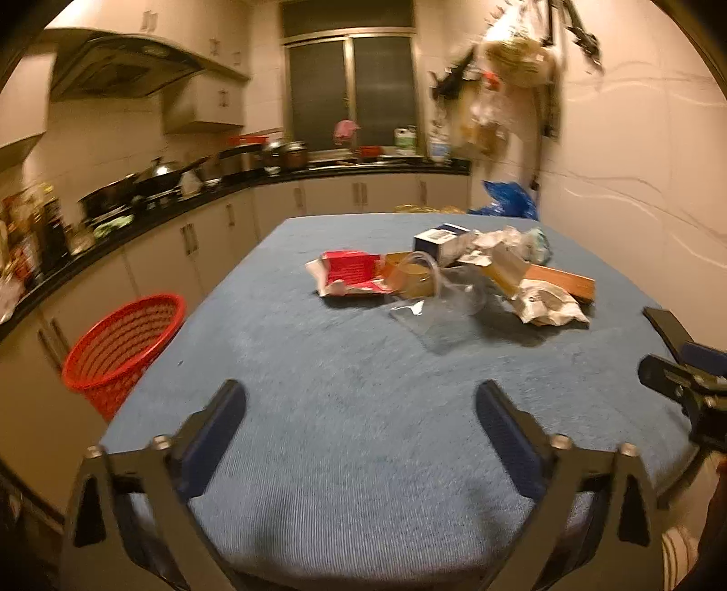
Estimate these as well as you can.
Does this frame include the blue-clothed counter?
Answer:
yes
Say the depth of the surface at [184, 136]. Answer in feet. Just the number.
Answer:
5
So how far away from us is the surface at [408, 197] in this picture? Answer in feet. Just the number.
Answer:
5
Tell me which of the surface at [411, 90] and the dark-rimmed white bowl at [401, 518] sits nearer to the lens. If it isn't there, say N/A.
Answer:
N/A
